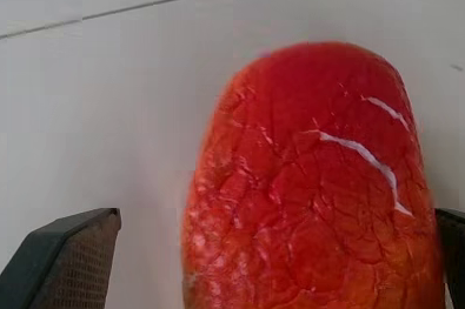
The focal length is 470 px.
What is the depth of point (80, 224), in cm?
8.5
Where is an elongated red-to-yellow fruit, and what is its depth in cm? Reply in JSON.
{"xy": [316, 282], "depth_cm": 7.0}
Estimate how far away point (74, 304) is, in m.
0.08
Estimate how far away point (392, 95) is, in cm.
9.1
